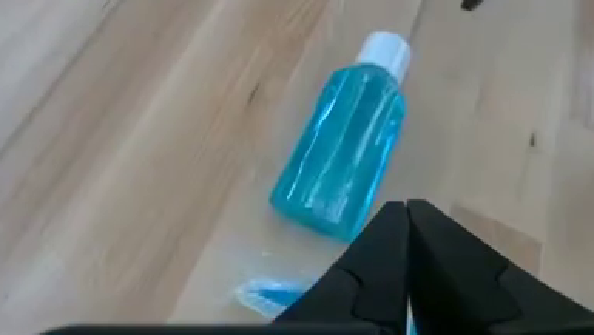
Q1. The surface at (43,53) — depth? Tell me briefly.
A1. Roughly 20.1 cm from the viewpoint.

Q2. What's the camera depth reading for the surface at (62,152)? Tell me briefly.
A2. Looks like 19.0 cm.

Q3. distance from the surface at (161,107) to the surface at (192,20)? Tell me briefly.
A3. Straight line: 4.4 cm.

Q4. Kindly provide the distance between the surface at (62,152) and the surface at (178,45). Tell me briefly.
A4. Just about 6.2 cm.

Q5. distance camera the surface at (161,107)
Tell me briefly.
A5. Approximately 20.3 cm.

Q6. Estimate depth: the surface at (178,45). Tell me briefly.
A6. About 21.5 cm.

